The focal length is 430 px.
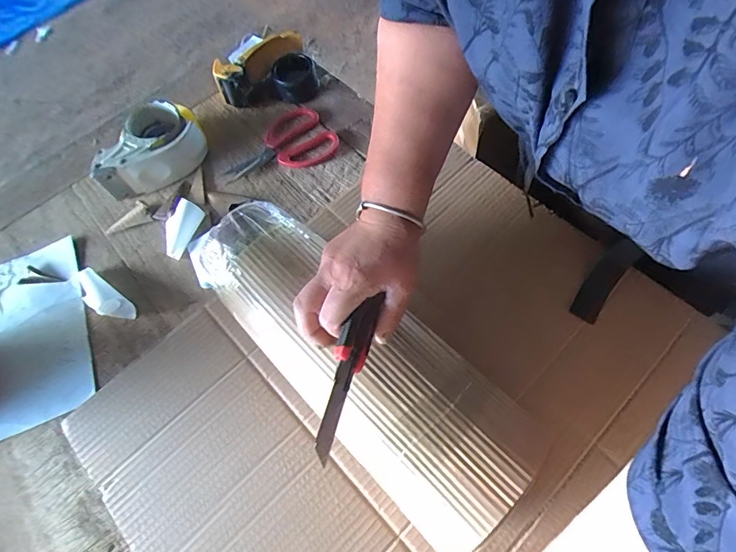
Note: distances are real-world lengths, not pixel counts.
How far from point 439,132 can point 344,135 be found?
13.18 inches

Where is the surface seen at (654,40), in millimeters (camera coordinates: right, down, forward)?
(127, -104, 190)

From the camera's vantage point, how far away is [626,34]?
195 mm

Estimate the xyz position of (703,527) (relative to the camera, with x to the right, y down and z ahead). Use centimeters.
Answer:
(18.3, 13.7, 23.3)

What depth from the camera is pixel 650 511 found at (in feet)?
0.855

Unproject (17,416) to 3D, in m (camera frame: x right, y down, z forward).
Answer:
(-0.407, 0.164, 0.498)

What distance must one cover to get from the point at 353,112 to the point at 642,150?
1.820ft

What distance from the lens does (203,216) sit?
61.3 centimetres

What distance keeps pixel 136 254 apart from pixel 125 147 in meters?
0.147

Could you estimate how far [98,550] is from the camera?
1.463 ft

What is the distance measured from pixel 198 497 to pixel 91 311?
10.89 inches

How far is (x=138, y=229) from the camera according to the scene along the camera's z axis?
0.611m

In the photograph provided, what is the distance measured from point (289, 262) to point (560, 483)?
36.8cm

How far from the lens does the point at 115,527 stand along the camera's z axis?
1.487 feet

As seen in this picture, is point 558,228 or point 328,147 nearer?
point 558,228

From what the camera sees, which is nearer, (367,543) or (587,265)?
(367,543)

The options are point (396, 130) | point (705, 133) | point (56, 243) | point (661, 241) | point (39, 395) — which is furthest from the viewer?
point (56, 243)

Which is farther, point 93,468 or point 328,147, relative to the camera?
point 328,147

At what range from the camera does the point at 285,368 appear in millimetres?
473

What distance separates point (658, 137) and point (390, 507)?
0.413m

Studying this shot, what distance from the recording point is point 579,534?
32.4 centimetres

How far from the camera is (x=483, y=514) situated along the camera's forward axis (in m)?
0.341

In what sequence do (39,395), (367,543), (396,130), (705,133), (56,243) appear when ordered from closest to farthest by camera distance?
1. (705,133)
2. (396,130)
3. (367,543)
4. (39,395)
5. (56,243)
